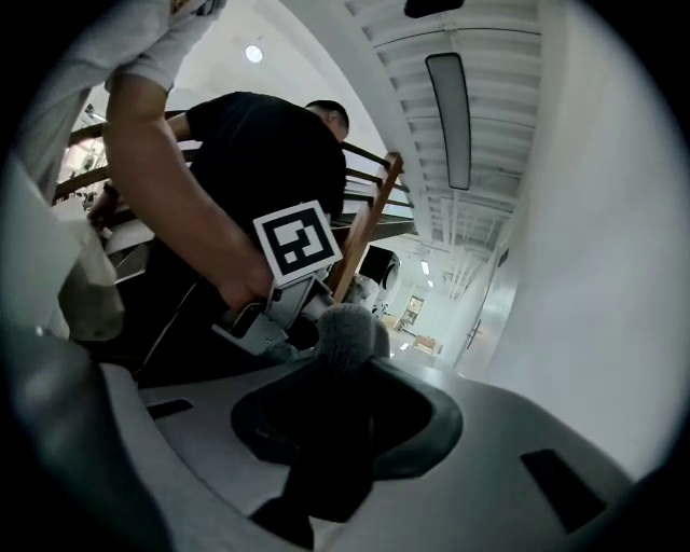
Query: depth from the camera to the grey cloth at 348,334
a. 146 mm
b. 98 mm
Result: b
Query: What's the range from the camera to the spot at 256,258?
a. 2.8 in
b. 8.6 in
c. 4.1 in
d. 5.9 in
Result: d
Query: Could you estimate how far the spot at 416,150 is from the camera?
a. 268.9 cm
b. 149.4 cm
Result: b
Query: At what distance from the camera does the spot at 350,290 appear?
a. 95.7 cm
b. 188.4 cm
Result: b
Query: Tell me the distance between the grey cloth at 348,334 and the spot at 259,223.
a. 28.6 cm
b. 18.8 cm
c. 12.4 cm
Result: c
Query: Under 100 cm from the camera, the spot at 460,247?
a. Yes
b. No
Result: b
